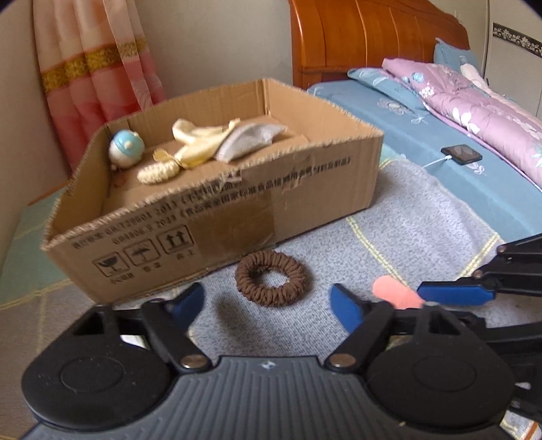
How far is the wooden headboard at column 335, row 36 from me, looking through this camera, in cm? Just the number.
84.9
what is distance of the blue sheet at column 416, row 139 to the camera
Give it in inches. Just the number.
23.1
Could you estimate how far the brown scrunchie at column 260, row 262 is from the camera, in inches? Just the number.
6.9
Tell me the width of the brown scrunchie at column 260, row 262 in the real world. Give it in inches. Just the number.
1.9
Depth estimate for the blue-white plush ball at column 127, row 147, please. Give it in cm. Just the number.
26.2
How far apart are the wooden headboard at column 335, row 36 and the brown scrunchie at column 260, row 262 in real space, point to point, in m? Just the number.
1.142
